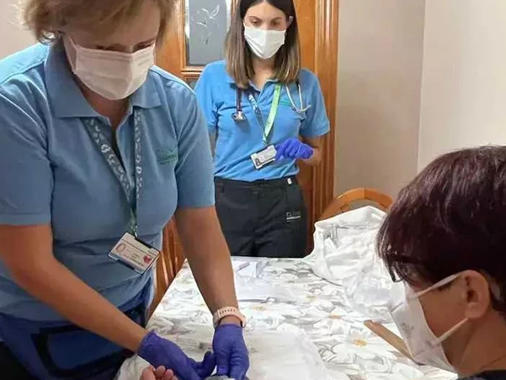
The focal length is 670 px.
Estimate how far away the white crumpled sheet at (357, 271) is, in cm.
187.1
